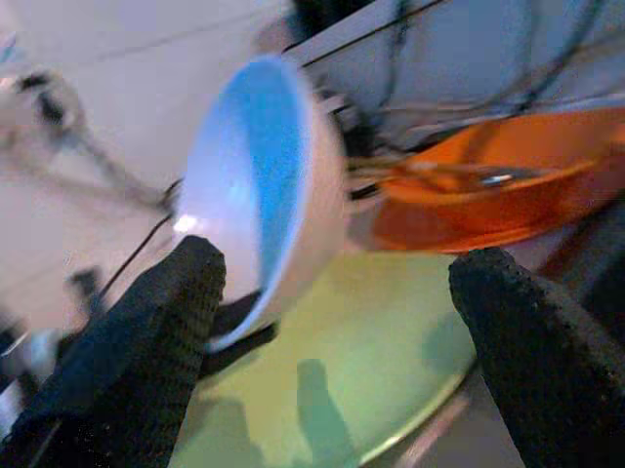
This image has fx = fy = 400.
Where along the depth axis is the point at column 397, row 376, counting from the camera in inches? Answer in JSON.
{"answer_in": 8.5}
Where along the depth axis is the point at column 315, row 191, counting from the camera in inches? Answer in JSON.
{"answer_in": 6.0}
Where along the depth axis is the point at column 486, row 126, counting from the camera in inches? Answer in JSON.
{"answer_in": 15.9}
Where along the depth axis is the point at column 534, row 81, counting from the camera in inches? Answer in JSON.
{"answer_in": 17.3}
Where along the depth axis is the point at column 301, row 252, counting from the camera in inches? Answer in JSON.
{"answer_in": 6.1}
